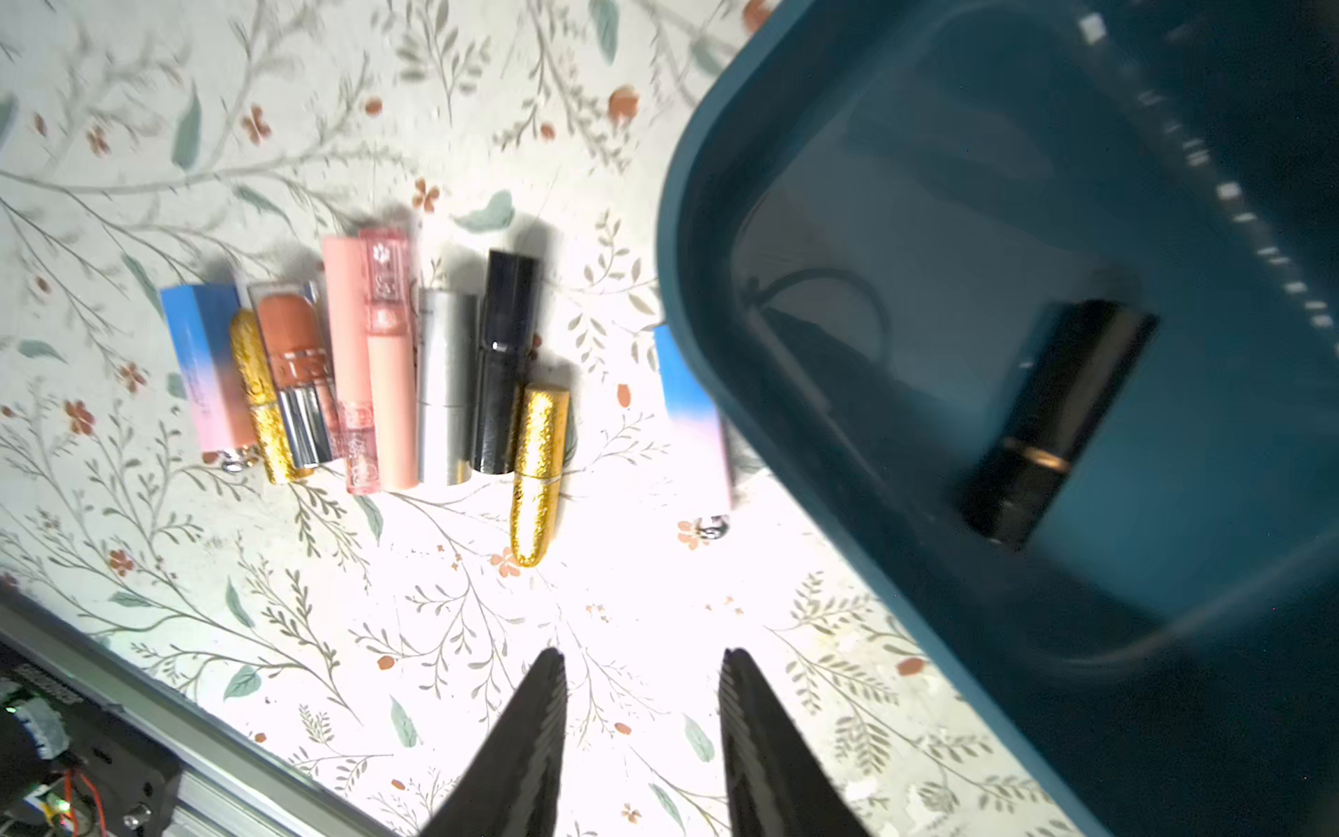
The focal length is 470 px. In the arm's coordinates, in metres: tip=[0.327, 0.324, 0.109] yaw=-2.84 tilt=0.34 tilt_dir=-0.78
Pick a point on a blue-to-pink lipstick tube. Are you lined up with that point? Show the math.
Blue-to-pink lipstick tube: pixel (687, 427)
Where the gripper would land: (691, 515)
Offset right in the image: about -0.002 m
Offset up in the image: about 0.032 m
Image right, in the arm's axes = (cos(yaw), sin(yaw)) = (cos(-2.84), sin(-2.84)) = (-0.955, -0.297)
Image up, in the arm's axes = (-sin(yaw), cos(yaw)) = (0.297, -0.955)
Move = offset right * image right + offset up * image up = -0.002 * (-0.955, -0.297) + 0.032 * (0.297, -0.955) = (0.011, -0.030) m
New position = tip + move = (0.327, 0.324) + (0.011, -0.030) = (0.338, 0.294) m
Distance to move = sqrt(0.011^2 + (-0.030)^2) = 0.032 m
Lined up (within 0.02 m)? 0.032 >= 0.02, so no
